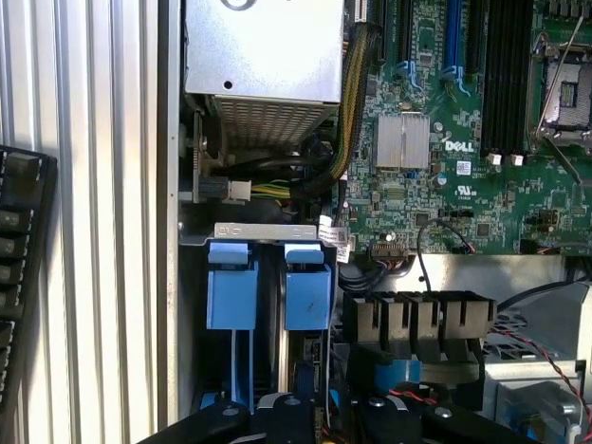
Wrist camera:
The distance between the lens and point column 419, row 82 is 11.9 in.
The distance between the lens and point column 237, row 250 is 6.1 in.
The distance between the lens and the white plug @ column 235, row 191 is 8.2 in.
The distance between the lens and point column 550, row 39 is 12.4 in.
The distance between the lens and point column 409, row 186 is 12.1 in.
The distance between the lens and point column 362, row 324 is 9.2 in.
